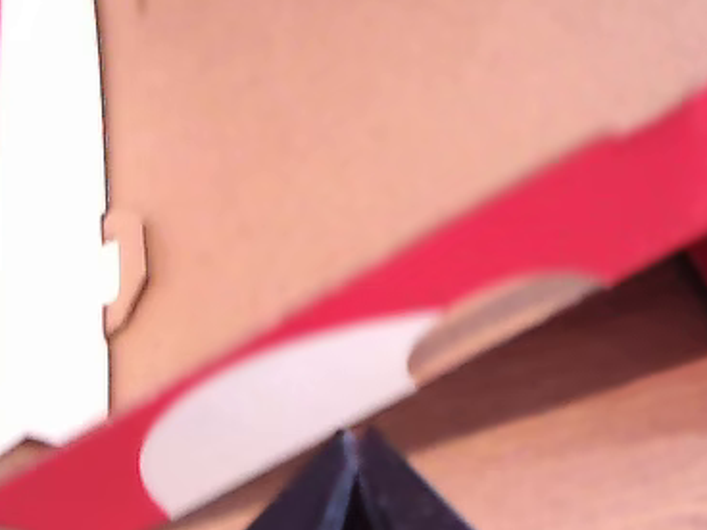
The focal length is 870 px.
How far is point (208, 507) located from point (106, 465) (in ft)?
0.176

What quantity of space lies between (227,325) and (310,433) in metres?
0.047

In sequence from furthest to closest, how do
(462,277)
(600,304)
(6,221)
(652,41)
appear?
(600,304) → (6,221) → (652,41) → (462,277)

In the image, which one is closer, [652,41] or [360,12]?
[652,41]

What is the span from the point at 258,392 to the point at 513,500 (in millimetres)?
87

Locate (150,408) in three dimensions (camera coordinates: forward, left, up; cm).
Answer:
(15.2, 3.6, -2.5)

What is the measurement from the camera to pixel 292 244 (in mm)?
209

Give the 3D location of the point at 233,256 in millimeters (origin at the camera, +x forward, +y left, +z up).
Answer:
(220, 30, 2)

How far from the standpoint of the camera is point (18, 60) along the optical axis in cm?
27.2

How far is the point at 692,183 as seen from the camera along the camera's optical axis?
5.41 inches

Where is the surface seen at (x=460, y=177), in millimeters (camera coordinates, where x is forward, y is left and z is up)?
(189, -23, 19)

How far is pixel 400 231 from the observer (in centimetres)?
19.1

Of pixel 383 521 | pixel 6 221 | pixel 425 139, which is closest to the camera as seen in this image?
pixel 383 521

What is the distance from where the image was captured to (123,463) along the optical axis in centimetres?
16.6

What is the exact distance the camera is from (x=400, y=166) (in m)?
0.201

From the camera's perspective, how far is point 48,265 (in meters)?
0.228

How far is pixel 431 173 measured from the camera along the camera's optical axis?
7.67 inches

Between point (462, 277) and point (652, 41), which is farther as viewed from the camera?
point (652, 41)

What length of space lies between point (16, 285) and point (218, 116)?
76mm

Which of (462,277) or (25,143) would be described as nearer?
(462,277)

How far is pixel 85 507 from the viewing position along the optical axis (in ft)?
0.579

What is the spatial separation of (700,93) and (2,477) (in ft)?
0.450

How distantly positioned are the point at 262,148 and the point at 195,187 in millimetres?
24
